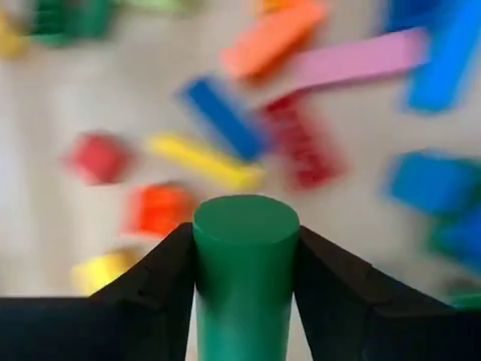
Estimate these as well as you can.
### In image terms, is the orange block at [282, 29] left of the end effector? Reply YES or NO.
NO

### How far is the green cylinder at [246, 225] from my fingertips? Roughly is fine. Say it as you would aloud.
twenty-one millimetres

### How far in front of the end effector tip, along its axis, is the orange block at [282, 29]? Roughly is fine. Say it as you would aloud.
one hundred thirty-three millimetres

